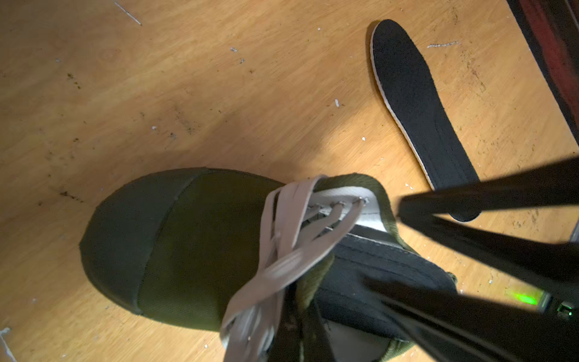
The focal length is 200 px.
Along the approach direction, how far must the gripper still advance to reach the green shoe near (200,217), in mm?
About 39 millimetres, forward only.
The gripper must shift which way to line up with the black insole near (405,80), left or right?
Confirmed: right.
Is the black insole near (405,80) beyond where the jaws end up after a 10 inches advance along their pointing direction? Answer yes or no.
no
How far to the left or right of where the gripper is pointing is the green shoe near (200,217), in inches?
Should be 2.3 inches left.
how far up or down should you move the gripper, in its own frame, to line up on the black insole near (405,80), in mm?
It's 80 millimetres up.
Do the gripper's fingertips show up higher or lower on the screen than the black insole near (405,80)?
The gripper's fingertips are lower in the picture.
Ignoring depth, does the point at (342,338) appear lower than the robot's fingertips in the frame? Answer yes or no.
Yes.
